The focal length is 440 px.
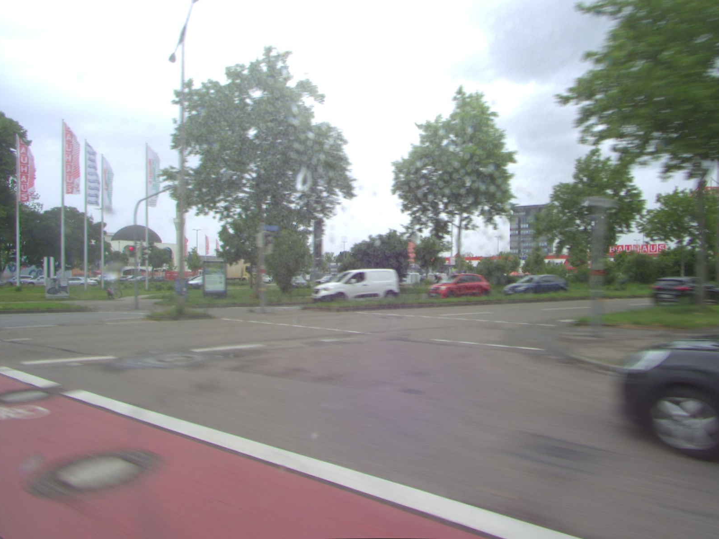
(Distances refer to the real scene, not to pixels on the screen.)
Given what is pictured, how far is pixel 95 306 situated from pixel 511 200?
2836cm

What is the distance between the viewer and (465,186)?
94.4 ft

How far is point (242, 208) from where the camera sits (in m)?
25.9

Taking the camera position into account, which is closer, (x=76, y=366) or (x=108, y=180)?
(x=76, y=366)

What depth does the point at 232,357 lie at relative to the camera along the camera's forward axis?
338 inches

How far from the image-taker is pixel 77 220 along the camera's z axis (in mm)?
51780

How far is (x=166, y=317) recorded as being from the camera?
1563 cm

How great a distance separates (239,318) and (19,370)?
876cm

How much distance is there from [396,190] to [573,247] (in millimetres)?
16859

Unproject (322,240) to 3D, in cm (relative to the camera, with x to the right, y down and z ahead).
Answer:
(-223, -172, 2762)

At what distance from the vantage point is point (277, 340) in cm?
1102

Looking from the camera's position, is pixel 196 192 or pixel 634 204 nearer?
pixel 196 192

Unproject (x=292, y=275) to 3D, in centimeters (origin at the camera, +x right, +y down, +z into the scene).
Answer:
(-531, 49, 3558)

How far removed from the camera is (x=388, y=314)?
55.9ft

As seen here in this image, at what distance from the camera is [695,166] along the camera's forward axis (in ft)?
61.5

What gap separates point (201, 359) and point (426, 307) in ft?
42.9

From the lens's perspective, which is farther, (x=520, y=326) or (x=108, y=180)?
(x=108, y=180)

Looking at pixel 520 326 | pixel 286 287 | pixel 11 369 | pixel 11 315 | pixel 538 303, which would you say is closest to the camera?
pixel 11 369

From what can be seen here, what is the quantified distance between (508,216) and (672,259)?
123ft

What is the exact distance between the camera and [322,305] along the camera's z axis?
753 inches

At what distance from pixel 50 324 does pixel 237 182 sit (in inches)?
512

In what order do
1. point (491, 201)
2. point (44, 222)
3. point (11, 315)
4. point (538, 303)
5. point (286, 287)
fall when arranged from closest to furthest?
point (11, 315) < point (538, 303) < point (491, 201) < point (286, 287) < point (44, 222)

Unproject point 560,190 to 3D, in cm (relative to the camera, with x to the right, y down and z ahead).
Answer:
(1822, -686, 3929)
